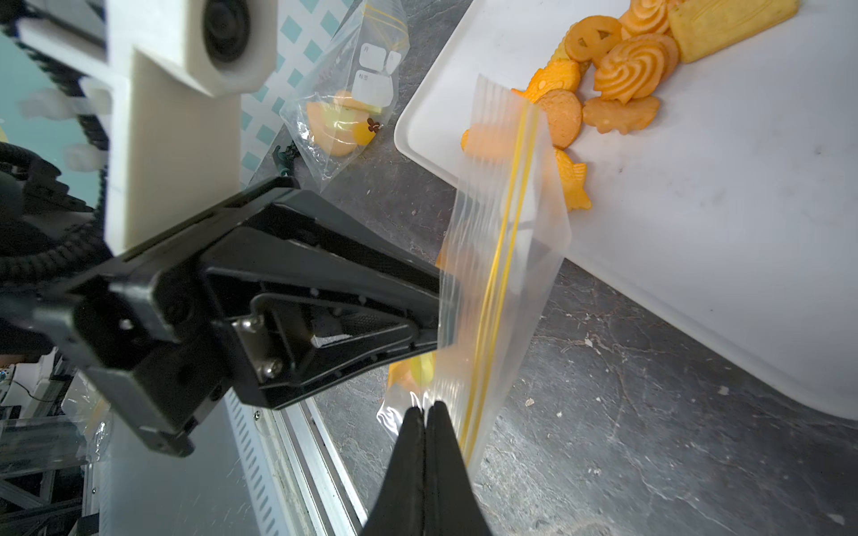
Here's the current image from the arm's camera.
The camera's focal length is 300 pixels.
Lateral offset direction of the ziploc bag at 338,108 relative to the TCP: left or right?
Left
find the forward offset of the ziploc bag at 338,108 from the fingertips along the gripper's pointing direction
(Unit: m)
0.295 m
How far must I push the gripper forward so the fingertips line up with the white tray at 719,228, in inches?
4.0 in
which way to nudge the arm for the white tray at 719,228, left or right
Right
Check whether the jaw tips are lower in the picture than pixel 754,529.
No
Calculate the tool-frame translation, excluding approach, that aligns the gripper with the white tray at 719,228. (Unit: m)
0.172 m right / 0.025 m up
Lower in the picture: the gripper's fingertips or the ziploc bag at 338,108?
The gripper's fingertips
